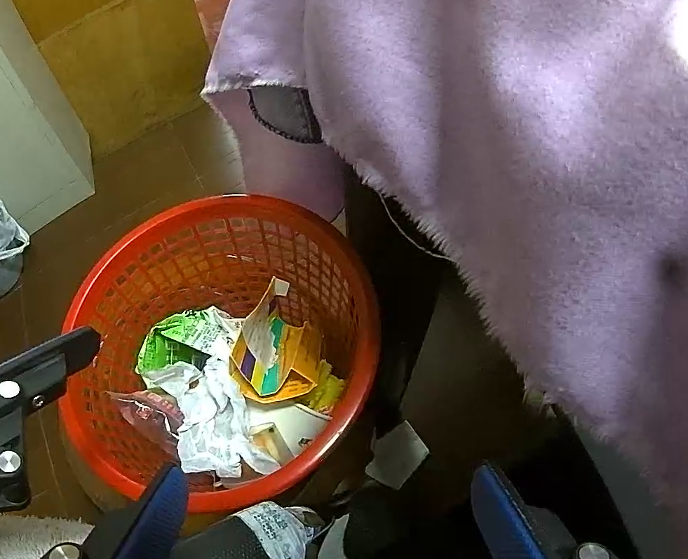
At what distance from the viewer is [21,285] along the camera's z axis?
96.3cm

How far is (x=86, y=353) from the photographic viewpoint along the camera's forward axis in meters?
0.145

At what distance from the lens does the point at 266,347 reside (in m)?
0.295

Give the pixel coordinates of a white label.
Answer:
[274,536]

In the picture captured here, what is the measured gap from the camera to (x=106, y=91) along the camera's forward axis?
121.6 centimetres

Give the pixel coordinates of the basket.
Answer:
(218,205)

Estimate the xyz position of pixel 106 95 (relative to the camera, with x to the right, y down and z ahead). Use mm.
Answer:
(-788, -668, 1226)

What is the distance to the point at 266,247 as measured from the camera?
0.306m

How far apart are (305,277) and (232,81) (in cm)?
15.8

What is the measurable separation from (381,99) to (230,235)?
197 mm

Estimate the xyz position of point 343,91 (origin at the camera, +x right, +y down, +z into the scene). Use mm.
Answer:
(0, -62, 133)

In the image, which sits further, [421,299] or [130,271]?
[421,299]

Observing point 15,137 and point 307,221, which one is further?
point 15,137

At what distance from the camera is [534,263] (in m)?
0.099

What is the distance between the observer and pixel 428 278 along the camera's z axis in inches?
13.91

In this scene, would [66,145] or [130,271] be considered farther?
[66,145]

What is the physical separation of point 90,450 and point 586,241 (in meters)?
0.242

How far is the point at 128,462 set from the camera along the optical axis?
21.5 centimetres

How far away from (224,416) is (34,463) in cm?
81.5
